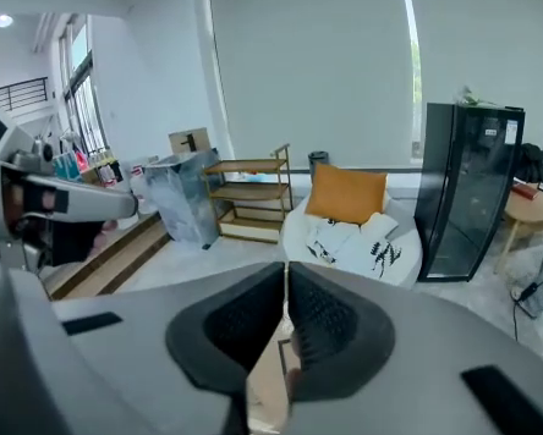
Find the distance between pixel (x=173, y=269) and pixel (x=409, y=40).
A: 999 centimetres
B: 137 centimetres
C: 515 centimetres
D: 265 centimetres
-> D: 265 centimetres
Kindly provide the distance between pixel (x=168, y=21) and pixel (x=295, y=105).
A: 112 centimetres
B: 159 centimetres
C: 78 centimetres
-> B: 159 centimetres
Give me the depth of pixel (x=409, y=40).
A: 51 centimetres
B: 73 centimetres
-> B: 73 centimetres
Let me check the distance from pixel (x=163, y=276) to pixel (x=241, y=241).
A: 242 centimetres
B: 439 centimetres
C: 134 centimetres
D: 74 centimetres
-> D: 74 centimetres
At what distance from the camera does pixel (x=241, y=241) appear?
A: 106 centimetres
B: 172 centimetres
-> B: 172 centimetres
